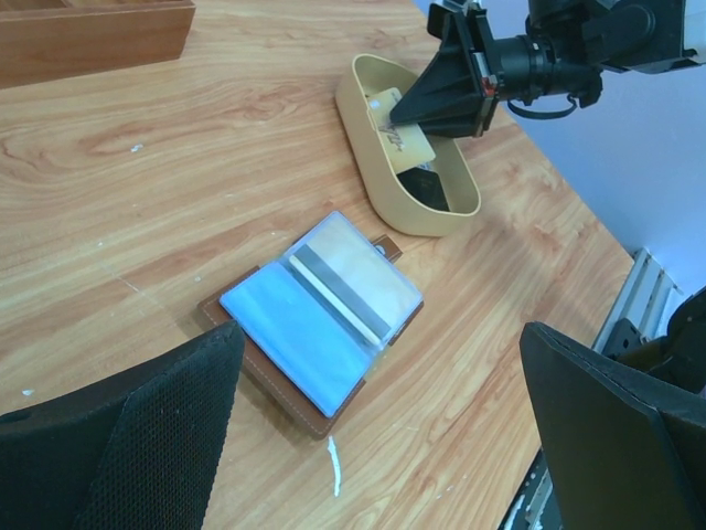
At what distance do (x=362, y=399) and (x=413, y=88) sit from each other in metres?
0.275

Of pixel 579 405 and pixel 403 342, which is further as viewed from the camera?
pixel 403 342

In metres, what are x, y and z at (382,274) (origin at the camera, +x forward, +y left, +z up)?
(0.351, -0.022, -0.007)

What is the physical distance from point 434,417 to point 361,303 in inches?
3.81

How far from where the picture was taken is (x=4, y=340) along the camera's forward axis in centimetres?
23.5

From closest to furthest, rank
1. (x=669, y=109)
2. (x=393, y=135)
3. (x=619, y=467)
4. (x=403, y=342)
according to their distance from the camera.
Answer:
(x=619, y=467)
(x=403, y=342)
(x=393, y=135)
(x=669, y=109)

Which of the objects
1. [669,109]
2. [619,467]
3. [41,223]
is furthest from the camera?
[669,109]

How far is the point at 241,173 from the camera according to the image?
14.27 inches

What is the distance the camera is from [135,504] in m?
0.088

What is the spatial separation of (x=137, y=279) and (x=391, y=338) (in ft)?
0.545

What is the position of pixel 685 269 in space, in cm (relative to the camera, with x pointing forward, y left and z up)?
(66.6, -49.1, -0.7)

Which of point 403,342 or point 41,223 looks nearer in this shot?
point 41,223

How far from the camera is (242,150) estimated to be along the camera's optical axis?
0.375 m

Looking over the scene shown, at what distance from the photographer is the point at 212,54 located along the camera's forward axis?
416 mm

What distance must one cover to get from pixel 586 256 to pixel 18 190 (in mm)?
563

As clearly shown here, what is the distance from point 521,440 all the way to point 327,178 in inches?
10.44

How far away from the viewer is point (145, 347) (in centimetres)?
26.5

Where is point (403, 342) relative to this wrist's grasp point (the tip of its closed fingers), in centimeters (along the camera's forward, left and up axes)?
(20.8, -2.9, -3.8)

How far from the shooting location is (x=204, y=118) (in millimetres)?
373

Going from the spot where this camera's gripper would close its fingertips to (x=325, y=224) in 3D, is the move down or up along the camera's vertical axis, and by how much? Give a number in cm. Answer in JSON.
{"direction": "up", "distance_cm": 4.9}

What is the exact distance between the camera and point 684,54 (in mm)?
344

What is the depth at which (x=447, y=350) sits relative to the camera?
1.232ft

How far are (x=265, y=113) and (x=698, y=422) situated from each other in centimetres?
39.7

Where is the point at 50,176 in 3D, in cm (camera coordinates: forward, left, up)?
(28.9, 17.7, 5.2)

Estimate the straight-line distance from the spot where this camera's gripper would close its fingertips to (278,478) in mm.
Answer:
159

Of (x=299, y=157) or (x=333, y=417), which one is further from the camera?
(x=299, y=157)

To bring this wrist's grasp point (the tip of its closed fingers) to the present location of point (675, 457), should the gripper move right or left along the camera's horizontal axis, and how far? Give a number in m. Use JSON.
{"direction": "right", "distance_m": 0.039}
